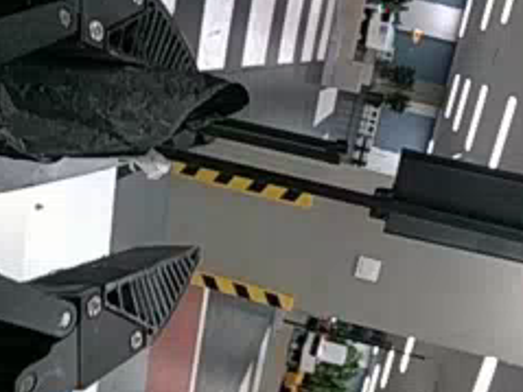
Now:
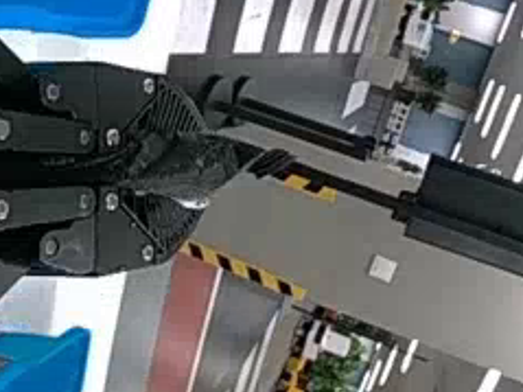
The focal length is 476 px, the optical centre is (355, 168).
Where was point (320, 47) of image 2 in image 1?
[284, 57]
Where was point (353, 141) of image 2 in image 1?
[326, 146]
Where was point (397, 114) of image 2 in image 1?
[368, 118]
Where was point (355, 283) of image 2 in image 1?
[342, 286]
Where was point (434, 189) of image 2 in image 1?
[409, 182]
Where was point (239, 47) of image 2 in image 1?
[202, 64]
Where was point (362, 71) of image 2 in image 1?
[328, 77]
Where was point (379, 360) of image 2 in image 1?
[377, 364]
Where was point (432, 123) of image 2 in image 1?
[403, 123]
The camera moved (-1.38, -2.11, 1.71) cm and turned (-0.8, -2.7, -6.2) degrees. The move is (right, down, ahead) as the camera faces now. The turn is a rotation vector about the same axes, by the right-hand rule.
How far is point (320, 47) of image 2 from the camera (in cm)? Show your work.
Same point in image 1: (284, 57)
Lens distortion: small
Corrected for the turn = (284, 57) rotated by (0.8, 2.7, 6.2) degrees = (319, 45)
Parallax in y = 45 - 47 = -2 px, too small to triangulate
Depth by eye ~ 411.8 cm
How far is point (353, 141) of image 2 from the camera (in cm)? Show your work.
Same point in image 1: (326, 146)
Lens distortion: small
Corrected for the turn = (326, 146) rotated by (0.8, 2.7, 6.2) degrees = (351, 138)
Parallax in y = 138 - 141 = -3 px, too small to triangulate
Depth by eye ~ 258.7 cm
